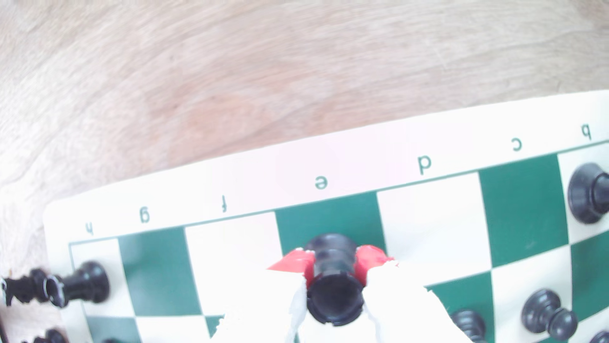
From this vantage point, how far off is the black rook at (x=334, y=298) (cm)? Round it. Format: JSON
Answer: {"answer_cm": 11}
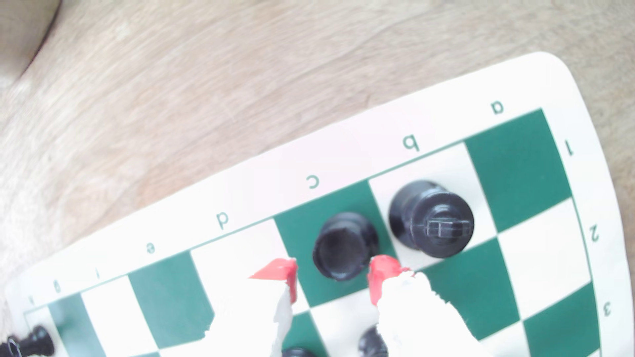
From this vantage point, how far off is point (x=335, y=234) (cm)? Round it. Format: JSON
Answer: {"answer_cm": 12}
